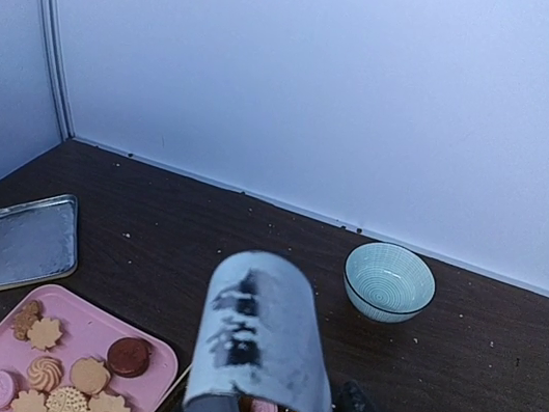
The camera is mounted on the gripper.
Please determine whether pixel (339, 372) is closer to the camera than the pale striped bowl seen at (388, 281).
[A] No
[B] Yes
[B] Yes
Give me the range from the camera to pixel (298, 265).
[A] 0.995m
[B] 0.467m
[B] 0.467m
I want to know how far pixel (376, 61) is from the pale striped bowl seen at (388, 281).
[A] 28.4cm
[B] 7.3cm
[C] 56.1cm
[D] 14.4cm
[A] 28.4cm
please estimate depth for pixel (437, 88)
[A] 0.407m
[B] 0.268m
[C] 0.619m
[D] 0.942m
[A] 0.407m
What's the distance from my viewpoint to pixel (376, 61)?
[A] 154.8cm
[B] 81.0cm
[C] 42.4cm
[C] 42.4cm
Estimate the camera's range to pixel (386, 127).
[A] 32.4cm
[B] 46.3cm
[B] 46.3cm
